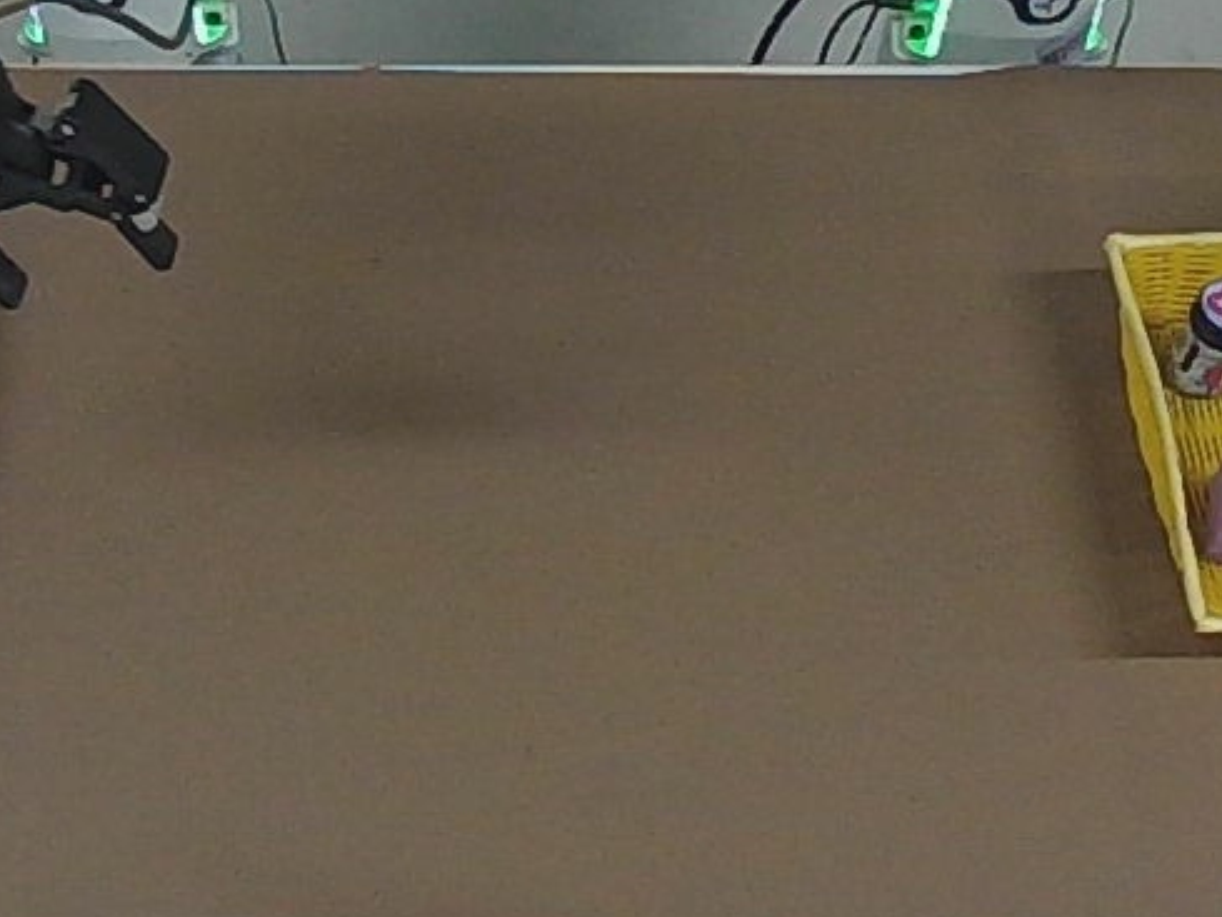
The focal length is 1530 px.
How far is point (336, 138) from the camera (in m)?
1.205
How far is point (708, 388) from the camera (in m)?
1.067
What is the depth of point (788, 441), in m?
1.042
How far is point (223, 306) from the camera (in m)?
1.104
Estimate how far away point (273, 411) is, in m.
1.051
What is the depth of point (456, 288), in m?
1.115
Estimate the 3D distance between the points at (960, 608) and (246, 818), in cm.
45.6
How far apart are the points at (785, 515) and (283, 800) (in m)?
0.366
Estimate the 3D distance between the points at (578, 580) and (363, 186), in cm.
37.2
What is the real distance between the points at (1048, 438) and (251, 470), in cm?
54.0
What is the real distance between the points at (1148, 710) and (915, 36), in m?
0.706
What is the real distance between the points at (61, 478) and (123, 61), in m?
0.480
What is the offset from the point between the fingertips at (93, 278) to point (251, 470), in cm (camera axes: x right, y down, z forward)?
3.0, 11.6, 25.8
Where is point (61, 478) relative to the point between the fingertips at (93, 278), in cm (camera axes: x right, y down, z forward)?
-9.5, 12.0, 25.4
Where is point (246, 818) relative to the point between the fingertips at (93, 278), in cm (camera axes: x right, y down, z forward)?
5.3, 30.4, 11.8
